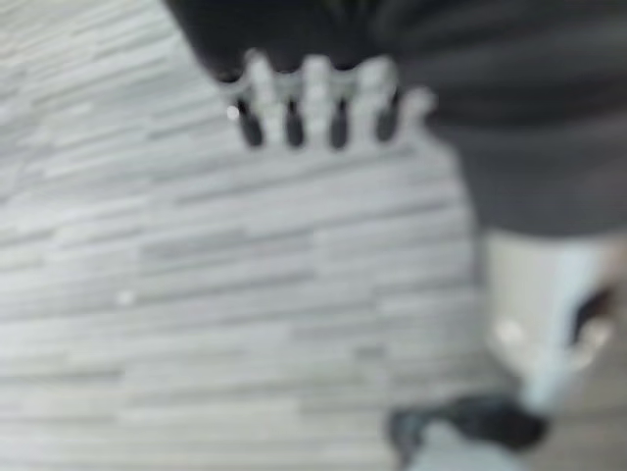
### Along the viewing direction, how far away is the surface at (318, 48)? Give it in millimetres.
around 94 millimeters

### What's the camera's distance to the surface at (462, 24)? Give it in millimetres.
around 90 millimeters

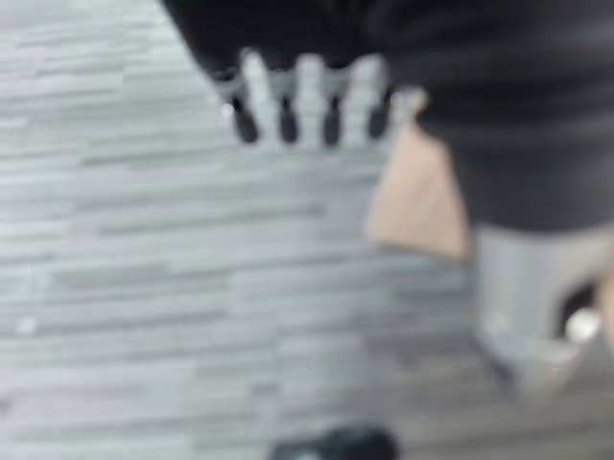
### Along the viewing direction, how far away is the surface at (479, 299)? Give it in millimetres.
around 118 millimeters

### What's the camera's distance to the surface at (294, 87)? Give it in millimetres.
around 135 millimeters

